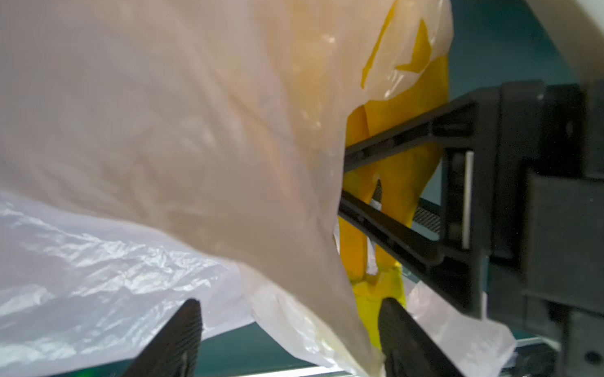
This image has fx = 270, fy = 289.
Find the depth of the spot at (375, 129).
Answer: 134 mm
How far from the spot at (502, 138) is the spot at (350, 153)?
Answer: 62 mm
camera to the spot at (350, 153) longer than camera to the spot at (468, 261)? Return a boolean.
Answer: true
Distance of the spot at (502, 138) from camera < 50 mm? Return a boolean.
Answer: false
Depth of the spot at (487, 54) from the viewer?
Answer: 213 mm
